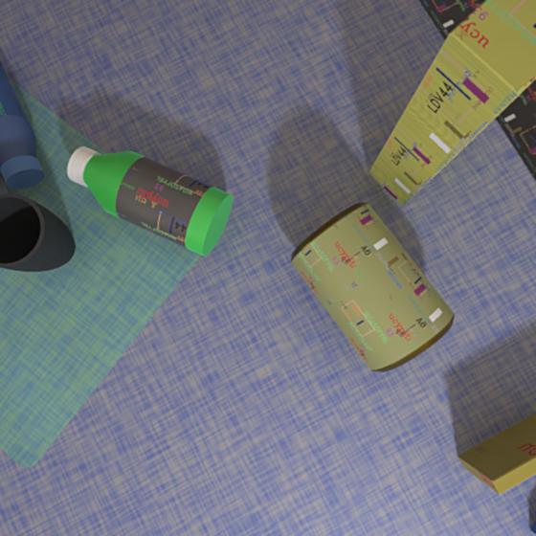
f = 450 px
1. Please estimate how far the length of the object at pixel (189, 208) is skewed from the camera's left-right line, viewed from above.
About 24 degrees
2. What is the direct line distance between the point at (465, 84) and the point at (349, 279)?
About 5 inches
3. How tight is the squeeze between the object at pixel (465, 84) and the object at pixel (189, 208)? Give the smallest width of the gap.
About 5 inches
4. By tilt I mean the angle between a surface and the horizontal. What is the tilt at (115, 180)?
About 9 degrees
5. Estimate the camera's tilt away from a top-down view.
About 8 degrees
